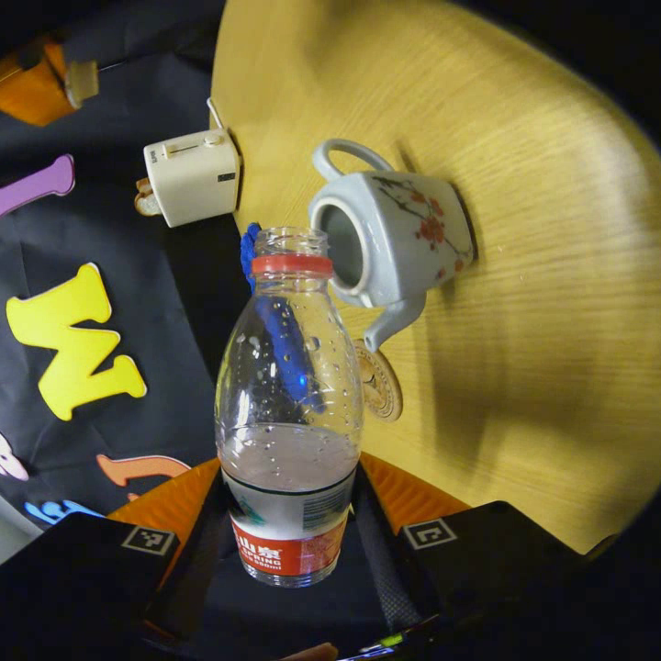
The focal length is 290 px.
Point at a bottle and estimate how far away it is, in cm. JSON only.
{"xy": [289, 384], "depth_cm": 9.4}
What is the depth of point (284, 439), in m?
0.094
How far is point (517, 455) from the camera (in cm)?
12.0
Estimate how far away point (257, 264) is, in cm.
10.1
